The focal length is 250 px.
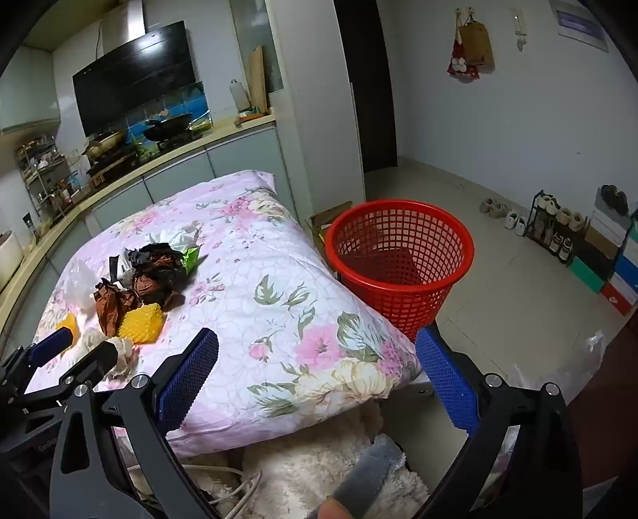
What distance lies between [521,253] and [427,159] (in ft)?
4.402

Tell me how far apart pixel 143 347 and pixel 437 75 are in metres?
2.316

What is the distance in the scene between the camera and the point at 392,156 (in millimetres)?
2308

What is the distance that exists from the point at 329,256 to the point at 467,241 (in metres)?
0.192

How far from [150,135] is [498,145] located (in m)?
2.302

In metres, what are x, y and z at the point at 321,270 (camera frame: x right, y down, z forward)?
(0.005, 0.009, 0.276)

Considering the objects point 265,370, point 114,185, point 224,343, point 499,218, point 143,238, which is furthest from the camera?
point 499,218

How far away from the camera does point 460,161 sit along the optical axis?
5.580ft

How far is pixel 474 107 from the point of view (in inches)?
50.78

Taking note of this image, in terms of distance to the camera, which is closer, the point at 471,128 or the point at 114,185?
the point at 114,185

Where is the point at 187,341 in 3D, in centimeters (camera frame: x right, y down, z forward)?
(-13.0, 7.9, 21.5)

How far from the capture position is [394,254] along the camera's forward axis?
440mm

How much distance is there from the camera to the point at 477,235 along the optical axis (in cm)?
129.1

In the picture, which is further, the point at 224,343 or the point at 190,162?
the point at 190,162

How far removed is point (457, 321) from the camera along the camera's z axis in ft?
2.954

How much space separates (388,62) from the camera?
1.683 meters

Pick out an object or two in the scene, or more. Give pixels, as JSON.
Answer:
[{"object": "red mesh basket", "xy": [399, 260]}, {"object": "shoe rack", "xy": [558, 227]}, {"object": "cardboard box", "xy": [325, 222]}]

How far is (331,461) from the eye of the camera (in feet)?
0.597
